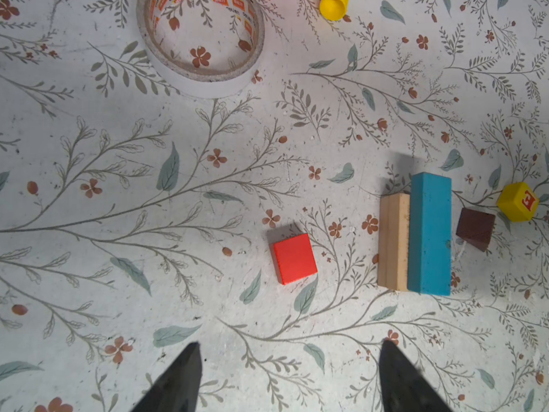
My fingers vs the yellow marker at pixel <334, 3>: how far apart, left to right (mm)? right: 45
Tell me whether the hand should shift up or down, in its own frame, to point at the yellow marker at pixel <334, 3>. up
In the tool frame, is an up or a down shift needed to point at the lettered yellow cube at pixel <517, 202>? down
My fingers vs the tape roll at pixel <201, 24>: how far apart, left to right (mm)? left: 70
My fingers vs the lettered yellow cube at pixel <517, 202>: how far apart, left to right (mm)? right: 240
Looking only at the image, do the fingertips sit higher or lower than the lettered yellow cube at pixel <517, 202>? lower
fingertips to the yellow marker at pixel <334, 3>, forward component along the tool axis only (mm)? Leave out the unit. 237
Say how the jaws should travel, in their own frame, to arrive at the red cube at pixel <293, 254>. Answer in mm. right: 5, down: 41 and forward: 109
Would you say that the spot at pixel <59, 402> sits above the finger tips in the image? no
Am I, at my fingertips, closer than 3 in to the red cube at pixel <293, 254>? no
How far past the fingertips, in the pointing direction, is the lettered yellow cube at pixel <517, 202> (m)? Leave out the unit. 0.189
